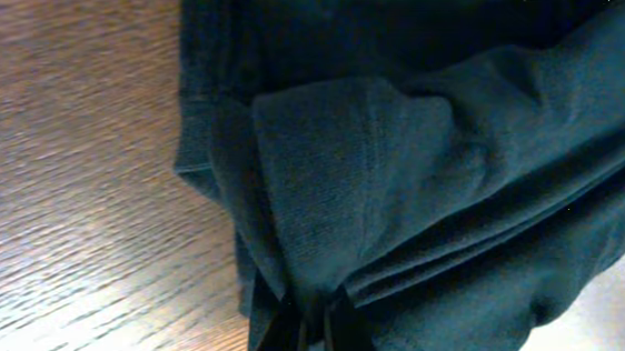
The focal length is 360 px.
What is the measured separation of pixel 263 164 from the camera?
0.328ft

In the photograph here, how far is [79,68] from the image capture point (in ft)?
0.312

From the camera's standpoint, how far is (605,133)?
0.169m

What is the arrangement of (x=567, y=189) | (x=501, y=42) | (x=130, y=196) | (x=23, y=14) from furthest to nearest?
1. (x=567, y=189)
2. (x=501, y=42)
3. (x=130, y=196)
4. (x=23, y=14)

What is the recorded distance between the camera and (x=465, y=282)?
0.533ft

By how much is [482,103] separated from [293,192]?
83mm

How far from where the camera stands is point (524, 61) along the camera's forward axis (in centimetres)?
13.8

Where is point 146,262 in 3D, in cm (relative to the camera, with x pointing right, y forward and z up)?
(-5.5, 12.0, -2.9)

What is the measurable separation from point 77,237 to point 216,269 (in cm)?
4.4

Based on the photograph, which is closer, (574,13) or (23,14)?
(23,14)

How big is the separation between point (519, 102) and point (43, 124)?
0.525 ft

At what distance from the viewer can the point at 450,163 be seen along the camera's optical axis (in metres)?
0.135

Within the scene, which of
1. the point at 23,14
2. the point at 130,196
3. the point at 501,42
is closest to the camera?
the point at 23,14

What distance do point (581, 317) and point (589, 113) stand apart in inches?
5.88

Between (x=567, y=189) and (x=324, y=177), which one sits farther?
(x=567, y=189)

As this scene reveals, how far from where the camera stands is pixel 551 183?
0.535ft

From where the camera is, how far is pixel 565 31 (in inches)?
5.77

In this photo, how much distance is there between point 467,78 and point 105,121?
122mm

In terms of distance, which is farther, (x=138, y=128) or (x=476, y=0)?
(x=476, y=0)

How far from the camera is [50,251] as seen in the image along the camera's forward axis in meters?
0.109

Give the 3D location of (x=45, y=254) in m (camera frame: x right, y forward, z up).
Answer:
(-0.080, 0.109, -0.024)

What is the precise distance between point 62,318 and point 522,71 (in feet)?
0.611

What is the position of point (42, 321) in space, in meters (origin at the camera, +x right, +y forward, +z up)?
(-0.086, 0.116, -0.047)
